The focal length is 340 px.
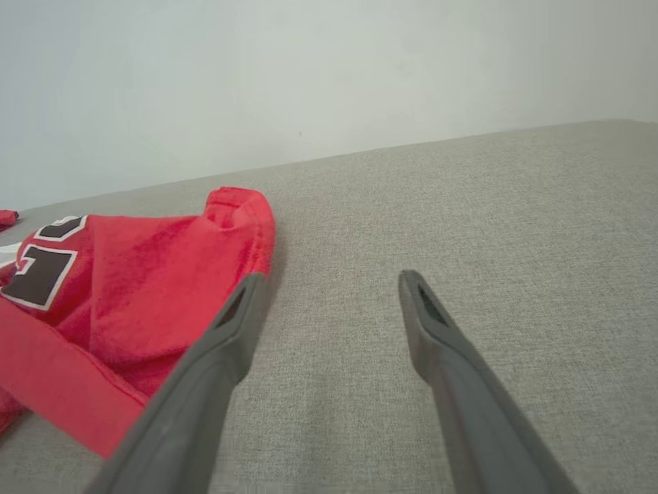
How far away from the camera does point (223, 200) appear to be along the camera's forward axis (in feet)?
0.934

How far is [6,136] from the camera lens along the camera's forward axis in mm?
675

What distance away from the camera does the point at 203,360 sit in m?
0.078

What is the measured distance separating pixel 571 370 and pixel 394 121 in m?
0.504

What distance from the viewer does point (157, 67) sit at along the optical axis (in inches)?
22.73

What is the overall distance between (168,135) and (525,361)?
66.8cm

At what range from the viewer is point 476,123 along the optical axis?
1.826 ft

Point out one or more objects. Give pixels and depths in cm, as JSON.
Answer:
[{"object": "garment", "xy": [62, 309], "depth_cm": 19.9}]

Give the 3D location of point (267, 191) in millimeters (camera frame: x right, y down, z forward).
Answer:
(-65, -59, 370)

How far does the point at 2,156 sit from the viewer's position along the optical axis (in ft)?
2.296

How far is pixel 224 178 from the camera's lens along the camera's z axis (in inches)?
17.97

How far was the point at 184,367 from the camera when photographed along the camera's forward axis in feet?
0.250

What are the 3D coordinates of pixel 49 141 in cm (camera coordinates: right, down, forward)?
(-53.9, -20.3, 66.9)

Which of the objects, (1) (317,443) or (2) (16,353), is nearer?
(1) (317,443)

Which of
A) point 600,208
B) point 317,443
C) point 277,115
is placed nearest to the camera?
point 317,443

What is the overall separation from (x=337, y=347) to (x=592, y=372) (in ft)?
0.409

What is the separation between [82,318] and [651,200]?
0.394 m

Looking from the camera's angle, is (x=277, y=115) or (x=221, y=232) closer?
(x=221, y=232)
